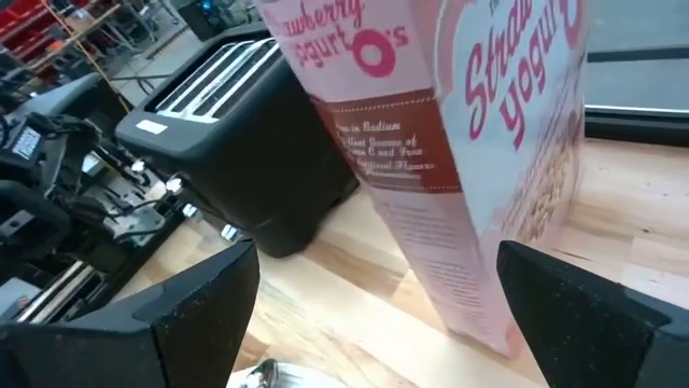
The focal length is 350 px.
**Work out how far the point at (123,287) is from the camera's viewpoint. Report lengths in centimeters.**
Measured from the camera, the point at (123,287) is 49.8 centimeters away.

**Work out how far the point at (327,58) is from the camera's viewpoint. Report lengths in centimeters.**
Measured from the camera, the point at (327,58) is 9.6 centimeters away.

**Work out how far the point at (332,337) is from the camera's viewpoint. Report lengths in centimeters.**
Measured from the camera, the point at (332,337) is 31.3 centimeters away.

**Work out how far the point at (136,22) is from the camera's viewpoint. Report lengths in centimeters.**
Measured from the camera, the point at (136,22) is 389.6 centimeters away.

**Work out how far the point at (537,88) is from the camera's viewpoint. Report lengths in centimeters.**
Measured from the camera, the point at (537,88) is 15.3 centimeters away.

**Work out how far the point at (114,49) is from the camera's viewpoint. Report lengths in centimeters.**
Measured from the camera, the point at (114,49) is 381.7 centimeters away.

